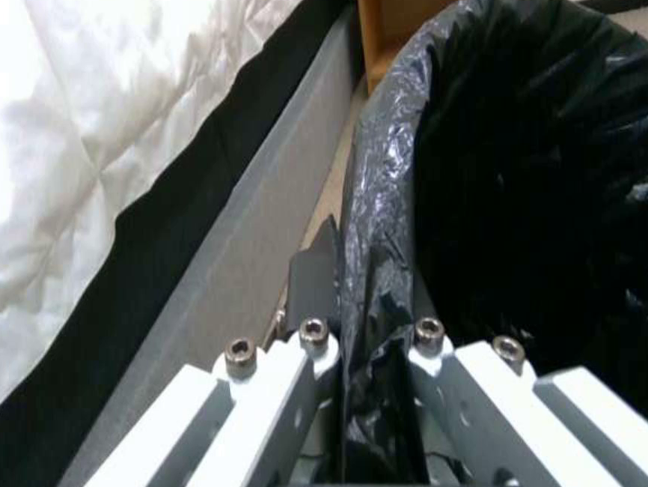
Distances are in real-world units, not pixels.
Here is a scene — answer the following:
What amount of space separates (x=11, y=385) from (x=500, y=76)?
332 mm

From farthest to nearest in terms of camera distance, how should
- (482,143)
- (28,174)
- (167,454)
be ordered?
1. (28,174)
2. (482,143)
3. (167,454)

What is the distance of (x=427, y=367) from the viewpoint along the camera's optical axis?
88mm

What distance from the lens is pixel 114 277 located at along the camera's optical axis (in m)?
0.37

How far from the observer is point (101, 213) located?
0.32m

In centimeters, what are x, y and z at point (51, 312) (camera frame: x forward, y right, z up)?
(26.9, -20.8, -3.9)

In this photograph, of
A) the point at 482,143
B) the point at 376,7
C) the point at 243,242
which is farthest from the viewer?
the point at 376,7

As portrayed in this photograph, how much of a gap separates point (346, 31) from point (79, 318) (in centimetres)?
100.3

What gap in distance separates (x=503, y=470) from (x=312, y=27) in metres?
1.00

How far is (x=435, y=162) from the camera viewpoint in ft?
0.56

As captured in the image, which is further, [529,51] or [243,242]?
[243,242]

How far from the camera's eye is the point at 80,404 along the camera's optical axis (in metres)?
0.34

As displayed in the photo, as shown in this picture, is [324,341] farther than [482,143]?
No

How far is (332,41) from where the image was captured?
103.6cm

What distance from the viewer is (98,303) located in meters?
0.36

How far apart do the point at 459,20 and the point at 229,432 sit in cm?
13.0

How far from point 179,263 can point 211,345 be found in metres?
0.10

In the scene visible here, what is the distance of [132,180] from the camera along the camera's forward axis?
357 millimetres

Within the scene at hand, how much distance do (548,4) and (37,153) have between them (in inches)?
12.24

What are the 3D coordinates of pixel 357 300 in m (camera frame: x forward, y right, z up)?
(0.096, 0.009, -0.011)

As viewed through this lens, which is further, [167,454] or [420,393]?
[420,393]

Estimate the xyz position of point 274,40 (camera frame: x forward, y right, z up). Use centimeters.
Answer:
(73.9, -10.0, 30.9)

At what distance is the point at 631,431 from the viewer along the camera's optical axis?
2.59 inches
